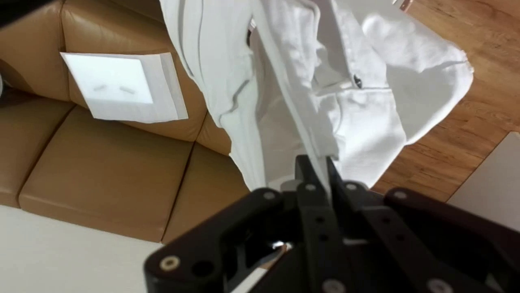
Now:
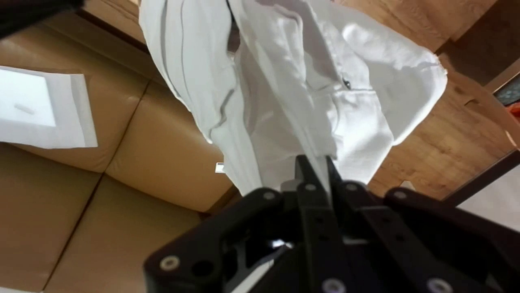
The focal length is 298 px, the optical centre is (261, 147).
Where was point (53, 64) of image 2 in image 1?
[145, 46]
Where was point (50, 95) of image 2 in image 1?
[146, 74]
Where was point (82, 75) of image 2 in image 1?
[169, 53]
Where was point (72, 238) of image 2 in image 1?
[178, 199]
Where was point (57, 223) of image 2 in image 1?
[165, 186]
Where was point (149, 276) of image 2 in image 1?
on the gripper
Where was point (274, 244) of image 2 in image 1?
moved
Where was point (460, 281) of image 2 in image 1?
on the gripper
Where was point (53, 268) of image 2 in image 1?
[167, 224]
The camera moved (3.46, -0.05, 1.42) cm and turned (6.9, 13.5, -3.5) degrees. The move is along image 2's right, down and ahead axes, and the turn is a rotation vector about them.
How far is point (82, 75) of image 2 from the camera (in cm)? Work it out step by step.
Same point in image 1: (169, 53)
Lens distortion: small
Without the rotation = (169, 53) rotated by (-6.9, -13.5, 3.5) degrees = (95, 76)
Shift in x = 95 − 82 = 13 px
Pixels from centre = 95 − 261 = -166 px
Depth = (focal length × move right − pixels from centre × move ahead) ÷ shift = (298 × 3.46 − (-166) × 1.42) ÷ 13 = (1031.08 − (-235.72)) ÷ 13 = 1266.8 ÷ 13 = 97.4 cm
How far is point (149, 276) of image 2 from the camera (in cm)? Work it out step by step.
Same point in image 1: it moves with the camera, so can't triangulate
Depth ≈ 7.9 cm
